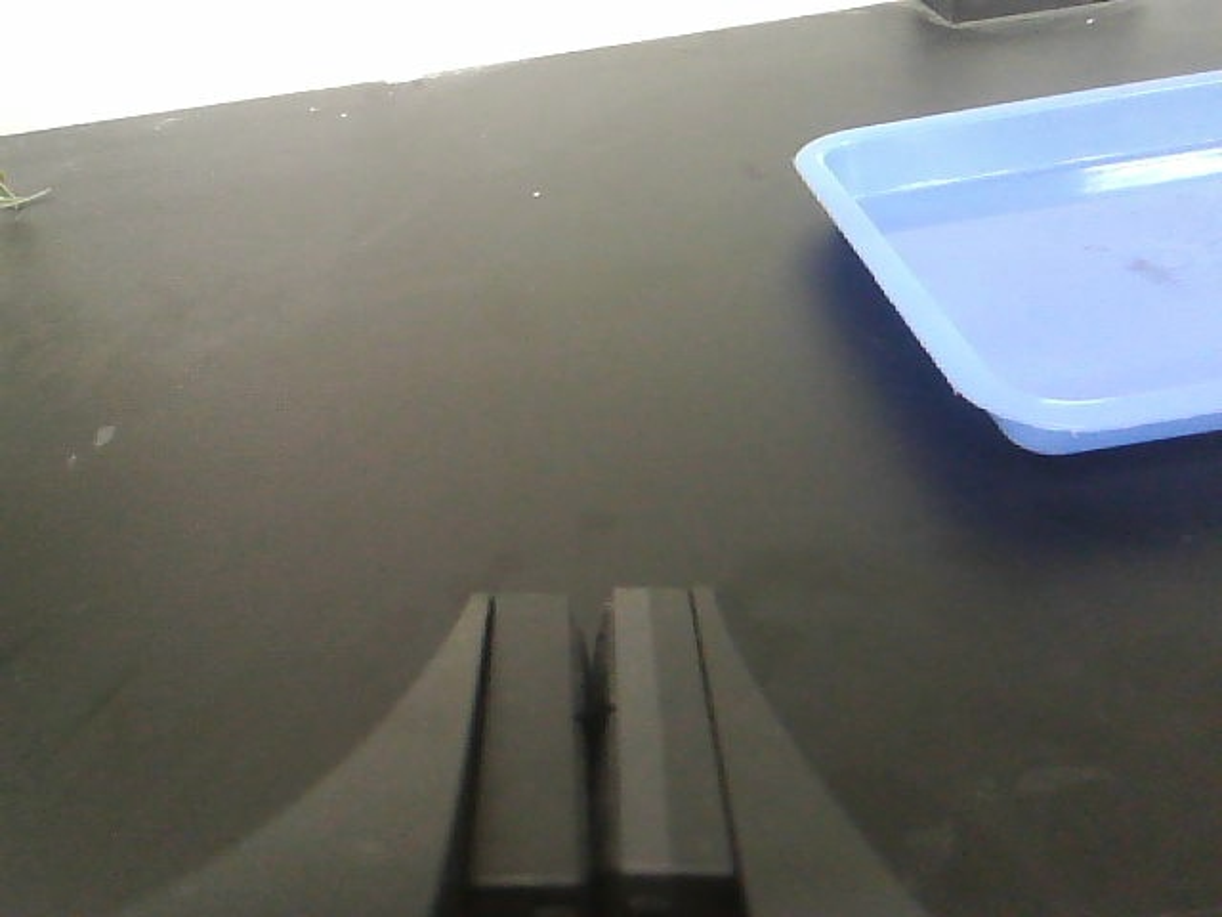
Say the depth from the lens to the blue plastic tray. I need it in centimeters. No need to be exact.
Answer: ~41 centimeters.
